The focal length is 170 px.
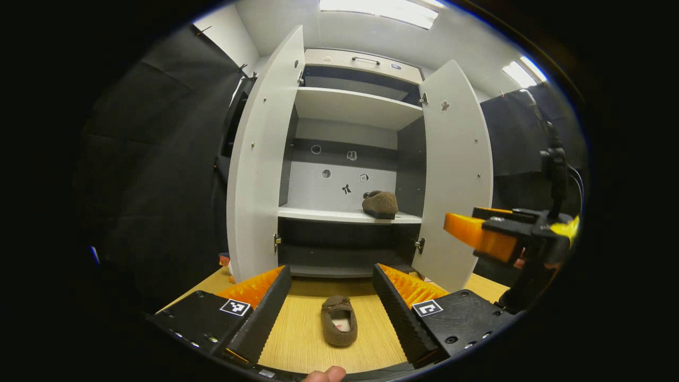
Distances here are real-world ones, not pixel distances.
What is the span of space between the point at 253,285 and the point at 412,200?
59.9cm

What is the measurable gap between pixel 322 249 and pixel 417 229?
1.222 ft

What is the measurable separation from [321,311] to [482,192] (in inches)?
19.73

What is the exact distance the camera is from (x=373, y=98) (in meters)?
0.486

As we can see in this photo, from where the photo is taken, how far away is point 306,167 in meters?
0.761

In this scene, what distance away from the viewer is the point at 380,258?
56.8 centimetres

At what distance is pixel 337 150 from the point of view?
766 millimetres

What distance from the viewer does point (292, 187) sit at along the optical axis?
76.5cm

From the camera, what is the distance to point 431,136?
0.471 meters

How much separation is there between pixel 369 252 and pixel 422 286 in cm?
57.0

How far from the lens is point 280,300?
106 millimetres

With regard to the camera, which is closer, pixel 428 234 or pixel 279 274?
pixel 279 274

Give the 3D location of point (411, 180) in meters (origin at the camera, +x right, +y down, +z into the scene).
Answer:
(0.284, -0.055, 0.617)

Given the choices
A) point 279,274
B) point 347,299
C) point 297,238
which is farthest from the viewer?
point 297,238

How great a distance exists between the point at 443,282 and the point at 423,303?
0.389 m

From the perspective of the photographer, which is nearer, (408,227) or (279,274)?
(279,274)

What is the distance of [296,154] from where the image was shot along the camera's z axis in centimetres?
74.6

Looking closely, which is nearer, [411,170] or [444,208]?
[444,208]

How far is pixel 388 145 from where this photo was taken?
78.9cm

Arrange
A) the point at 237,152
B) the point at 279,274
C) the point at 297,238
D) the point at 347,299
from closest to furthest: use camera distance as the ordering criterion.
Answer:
the point at 279,274 → the point at 237,152 → the point at 347,299 → the point at 297,238

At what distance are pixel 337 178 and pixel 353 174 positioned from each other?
0.255 feet

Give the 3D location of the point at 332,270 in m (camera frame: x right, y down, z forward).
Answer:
(-0.018, 0.268, 0.462)

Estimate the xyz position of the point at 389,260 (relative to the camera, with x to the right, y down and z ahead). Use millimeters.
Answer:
(185, 277, 549)
